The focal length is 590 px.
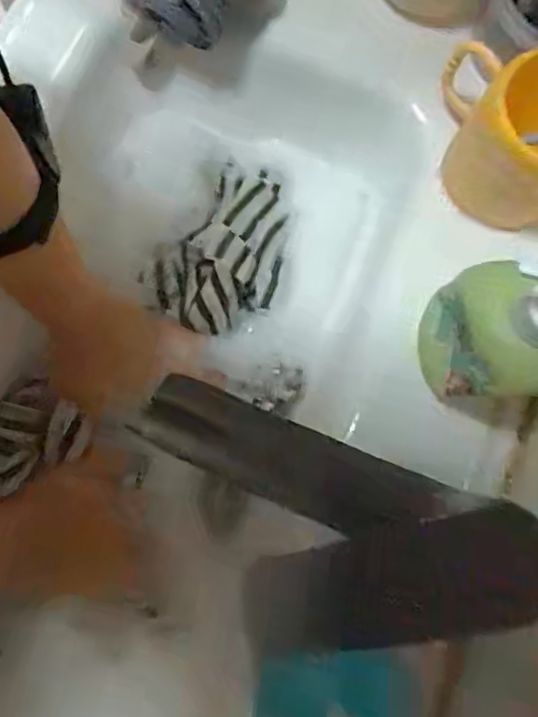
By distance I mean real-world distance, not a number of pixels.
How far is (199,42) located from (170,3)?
0.131 ft

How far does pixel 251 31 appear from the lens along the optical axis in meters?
0.43

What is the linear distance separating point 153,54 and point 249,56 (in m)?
0.08

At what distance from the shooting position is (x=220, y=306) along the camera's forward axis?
505 millimetres

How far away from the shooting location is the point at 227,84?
18.66 inches

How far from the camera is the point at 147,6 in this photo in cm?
42.0

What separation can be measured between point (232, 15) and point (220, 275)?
0.21 meters

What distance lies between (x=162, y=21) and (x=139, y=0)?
24mm

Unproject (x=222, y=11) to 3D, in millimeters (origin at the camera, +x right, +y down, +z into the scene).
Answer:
(-35, -264, 413)

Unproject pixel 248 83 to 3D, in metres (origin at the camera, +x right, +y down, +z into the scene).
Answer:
(-0.017, -0.233, 0.471)

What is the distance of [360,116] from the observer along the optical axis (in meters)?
0.47

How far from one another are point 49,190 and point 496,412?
315 mm

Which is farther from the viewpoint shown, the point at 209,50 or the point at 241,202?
the point at 241,202

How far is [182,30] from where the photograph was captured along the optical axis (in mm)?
434

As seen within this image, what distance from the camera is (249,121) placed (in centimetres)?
49.9

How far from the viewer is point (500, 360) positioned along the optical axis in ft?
1.03

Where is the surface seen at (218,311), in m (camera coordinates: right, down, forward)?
(-0.044, -0.041, 0.507)

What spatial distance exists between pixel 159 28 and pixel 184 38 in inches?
0.83

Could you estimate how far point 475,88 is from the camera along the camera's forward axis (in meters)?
0.42
